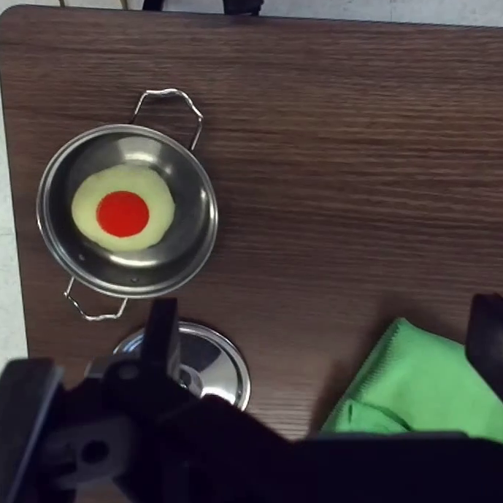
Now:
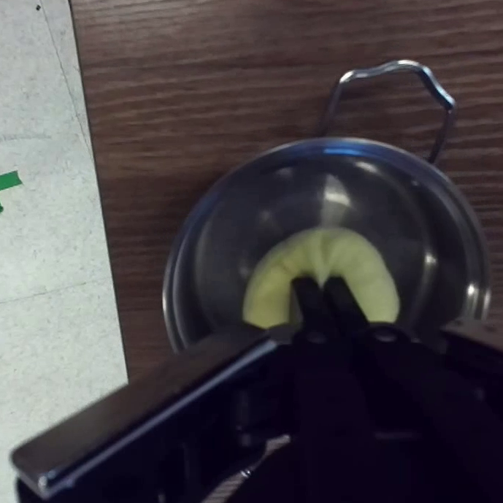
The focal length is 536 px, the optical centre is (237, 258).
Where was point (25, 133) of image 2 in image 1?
hidden
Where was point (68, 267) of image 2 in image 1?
hidden
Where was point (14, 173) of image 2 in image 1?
out of view
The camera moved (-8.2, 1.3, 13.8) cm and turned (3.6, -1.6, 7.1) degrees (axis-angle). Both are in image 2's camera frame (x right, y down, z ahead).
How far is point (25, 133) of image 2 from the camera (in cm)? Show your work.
Match in image 1: hidden, so can't triangulate
Estimated depth ≈ 85.3 cm
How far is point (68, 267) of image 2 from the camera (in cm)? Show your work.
Match in image 1: hidden, so can't triangulate
Estimated depth ≈ 92.3 cm
